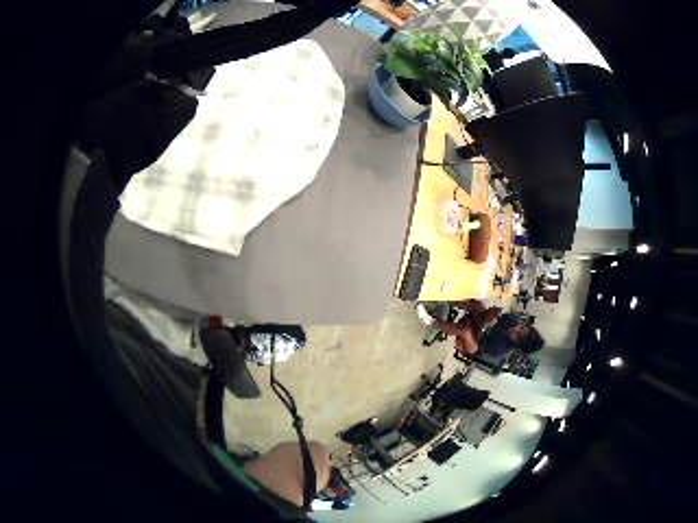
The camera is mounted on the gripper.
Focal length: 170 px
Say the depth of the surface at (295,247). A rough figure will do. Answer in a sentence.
The depth of the surface at (295,247) is 242mm.
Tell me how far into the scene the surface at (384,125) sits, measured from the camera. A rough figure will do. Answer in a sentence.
From the viewpoint of this photo, the surface at (384,125) is 326mm away.
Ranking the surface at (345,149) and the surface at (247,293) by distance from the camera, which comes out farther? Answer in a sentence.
Of the surface at (345,149) and the surface at (247,293), the more remote from the camera is the surface at (345,149).
